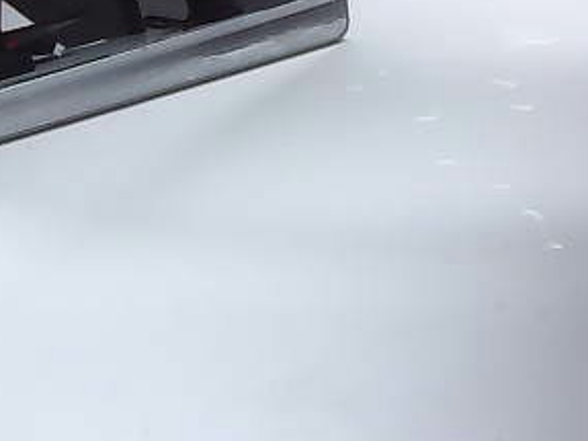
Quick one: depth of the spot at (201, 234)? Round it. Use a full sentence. From the viewpoint of this photo, the spot at (201, 234) is 32 cm away.
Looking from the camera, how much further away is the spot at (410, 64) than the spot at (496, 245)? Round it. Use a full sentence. Seen from the camera, the spot at (410, 64) lies further off than the spot at (496, 245) by about 9 cm.
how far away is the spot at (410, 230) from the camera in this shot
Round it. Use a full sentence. The estimated depth of the spot at (410, 230) from the camera is 32 cm.
